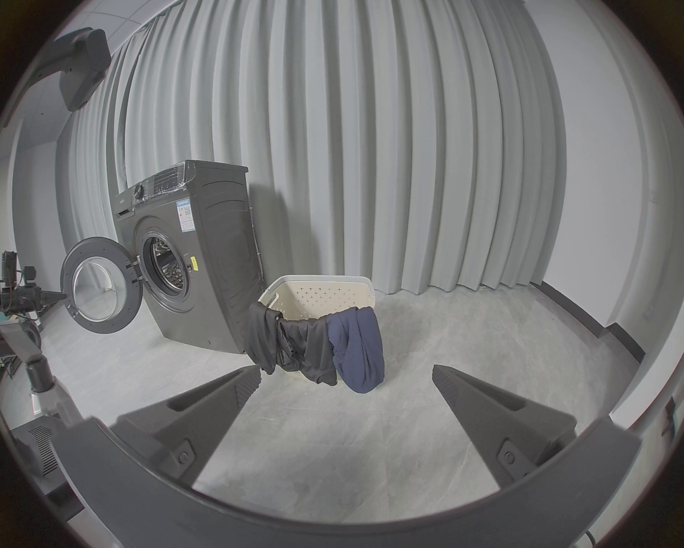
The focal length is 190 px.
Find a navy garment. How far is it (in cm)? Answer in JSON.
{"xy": [355, 337], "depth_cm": 48.2}
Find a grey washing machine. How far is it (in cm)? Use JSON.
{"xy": [186, 252], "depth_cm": 55.8}
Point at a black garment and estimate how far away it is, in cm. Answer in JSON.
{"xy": [295, 345], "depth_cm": 54.7}
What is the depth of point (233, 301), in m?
0.728
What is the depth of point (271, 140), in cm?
89.9
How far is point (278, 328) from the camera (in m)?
0.527
